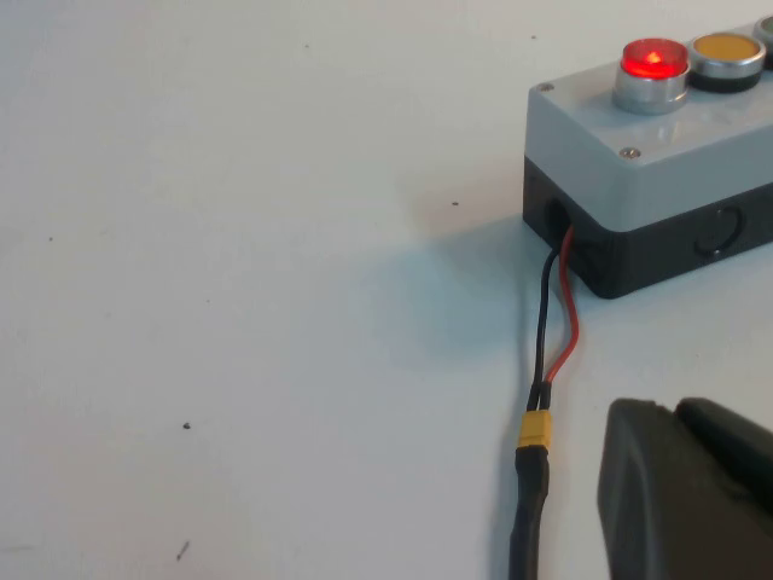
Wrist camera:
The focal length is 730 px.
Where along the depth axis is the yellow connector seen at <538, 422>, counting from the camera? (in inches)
10.2 inches
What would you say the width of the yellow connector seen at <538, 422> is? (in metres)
0.010 metres
